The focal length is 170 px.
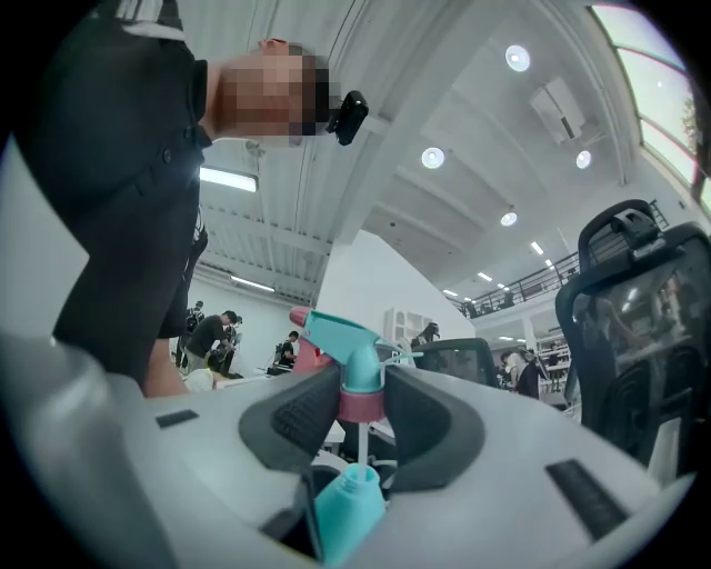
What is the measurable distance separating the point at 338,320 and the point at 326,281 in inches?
73.30

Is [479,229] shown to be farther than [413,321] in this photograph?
Yes

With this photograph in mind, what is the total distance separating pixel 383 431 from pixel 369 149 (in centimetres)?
220.2

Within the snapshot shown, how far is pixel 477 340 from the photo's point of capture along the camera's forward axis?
469 millimetres

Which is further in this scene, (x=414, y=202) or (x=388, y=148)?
(x=414, y=202)

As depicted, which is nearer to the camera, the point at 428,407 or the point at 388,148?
the point at 428,407

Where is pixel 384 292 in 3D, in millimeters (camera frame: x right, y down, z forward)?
(416, 200, 3186)

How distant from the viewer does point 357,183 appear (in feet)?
5.026

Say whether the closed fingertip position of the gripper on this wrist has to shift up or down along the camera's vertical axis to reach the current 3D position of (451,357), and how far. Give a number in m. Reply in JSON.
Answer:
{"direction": "down", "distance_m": 0.234}

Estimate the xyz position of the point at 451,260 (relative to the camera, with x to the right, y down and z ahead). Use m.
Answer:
(3.171, -0.784, 5.599)

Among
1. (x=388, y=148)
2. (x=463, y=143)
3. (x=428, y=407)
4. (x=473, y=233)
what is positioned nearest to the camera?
(x=428, y=407)

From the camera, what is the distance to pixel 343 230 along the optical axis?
2039 millimetres

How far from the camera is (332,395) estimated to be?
93mm

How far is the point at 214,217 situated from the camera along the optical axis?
2165mm

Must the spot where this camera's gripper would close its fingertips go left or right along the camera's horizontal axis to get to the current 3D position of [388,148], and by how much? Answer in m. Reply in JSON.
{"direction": "right", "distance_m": 0.205}

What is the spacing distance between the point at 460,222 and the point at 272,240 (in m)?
4.991

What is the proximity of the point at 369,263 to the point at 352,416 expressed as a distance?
3.205 meters

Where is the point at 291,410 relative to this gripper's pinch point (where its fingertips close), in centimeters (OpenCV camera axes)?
(-2.4, 0.3, -4.7)

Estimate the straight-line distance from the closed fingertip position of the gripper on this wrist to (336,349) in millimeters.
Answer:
14

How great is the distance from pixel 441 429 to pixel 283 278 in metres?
4.283

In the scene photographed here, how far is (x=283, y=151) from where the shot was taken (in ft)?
4.554

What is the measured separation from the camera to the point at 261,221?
7.807ft

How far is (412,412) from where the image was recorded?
73mm

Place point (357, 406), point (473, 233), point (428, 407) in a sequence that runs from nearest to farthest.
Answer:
point (428, 407) < point (357, 406) < point (473, 233)

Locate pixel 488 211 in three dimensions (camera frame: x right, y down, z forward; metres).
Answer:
(3.657, -2.073, 4.030)

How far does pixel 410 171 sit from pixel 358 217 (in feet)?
9.000

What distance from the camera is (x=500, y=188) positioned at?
132.32 inches
